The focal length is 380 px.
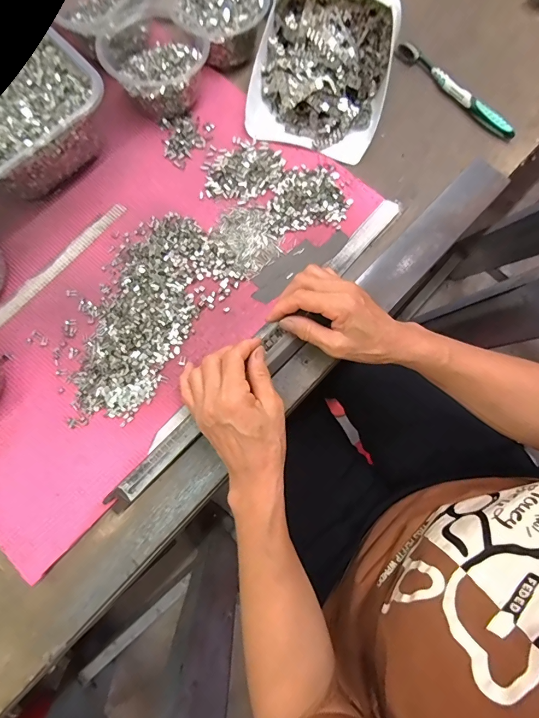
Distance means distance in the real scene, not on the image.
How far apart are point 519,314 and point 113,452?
0.610 metres

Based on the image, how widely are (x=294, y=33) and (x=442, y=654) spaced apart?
0.594 meters

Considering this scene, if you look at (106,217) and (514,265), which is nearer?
(106,217)

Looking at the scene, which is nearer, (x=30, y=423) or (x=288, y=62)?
(x=30, y=423)

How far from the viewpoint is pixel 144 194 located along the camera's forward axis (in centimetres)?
43.6

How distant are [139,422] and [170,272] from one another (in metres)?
0.160

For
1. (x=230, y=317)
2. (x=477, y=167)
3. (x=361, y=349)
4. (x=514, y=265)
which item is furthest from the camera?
(x=514, y=265)

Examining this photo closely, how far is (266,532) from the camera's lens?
311 millimetres

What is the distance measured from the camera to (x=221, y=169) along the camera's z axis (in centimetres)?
43.4

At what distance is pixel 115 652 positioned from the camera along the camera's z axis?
815 millimetres

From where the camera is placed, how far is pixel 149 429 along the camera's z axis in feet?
1.233

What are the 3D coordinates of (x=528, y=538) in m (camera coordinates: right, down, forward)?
(0.187, 0.130, 0.273)

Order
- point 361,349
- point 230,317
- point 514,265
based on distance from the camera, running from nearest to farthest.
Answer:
point 361,349
point 230,317
point 514,265

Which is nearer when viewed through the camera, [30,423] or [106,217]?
[30,423]

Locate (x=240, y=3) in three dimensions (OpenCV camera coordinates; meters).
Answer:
(-0.035, -0.434, 0.460)

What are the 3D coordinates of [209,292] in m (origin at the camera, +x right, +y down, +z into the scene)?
(-0.065, -0.071, 0.404)

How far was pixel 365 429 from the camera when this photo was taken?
60.2cm

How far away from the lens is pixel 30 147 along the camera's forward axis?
1.196 feet

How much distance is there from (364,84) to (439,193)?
15.8 cm

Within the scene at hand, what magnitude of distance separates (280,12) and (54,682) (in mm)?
1368

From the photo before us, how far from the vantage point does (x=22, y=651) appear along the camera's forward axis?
0.340 metres

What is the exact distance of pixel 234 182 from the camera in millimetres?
429
